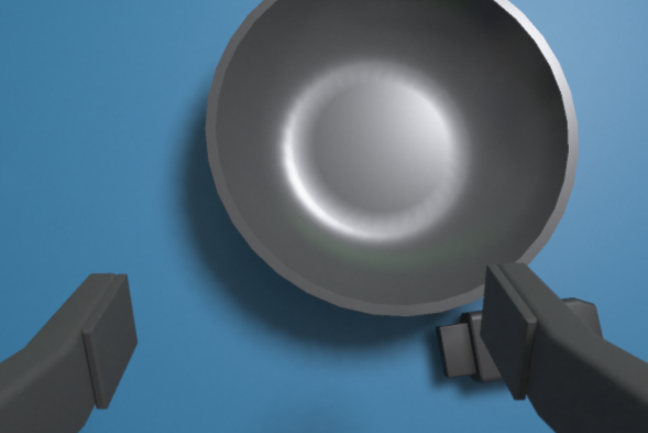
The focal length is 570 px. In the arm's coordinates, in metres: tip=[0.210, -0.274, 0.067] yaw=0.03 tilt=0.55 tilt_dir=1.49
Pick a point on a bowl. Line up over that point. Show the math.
Bowl: at (391, 134)
Going straight down, the gripper lands at: (293, 310)
Error right in the image: about 0.034 m
Error up in the image: about 0.057 m
Image right, in the arm's axes = (cos(yaw), sin(yaw)) = (cos(0.03), sin(0.03)) = (1.000, 0.030)
Image up, in the arm's axes = (-sin(yaw), cos(yaw)) = (-0.030, 1.000)
Move = error right * image right + error up * image up = 0.034 * (1.000, 0.030) + 0.057 * (-0.030, 1.000) = (0.032, 0.058) m
Goal = tip + move = (0.210, -0.274) + (0.032, 0.058) = (0.242, -0.216) m
Distance to move = sqrt(0.032^2 + 0.058^2) = 0.066 m
Lined up before the move (within 0.02 m)? 0.066 >= 0.02, so no
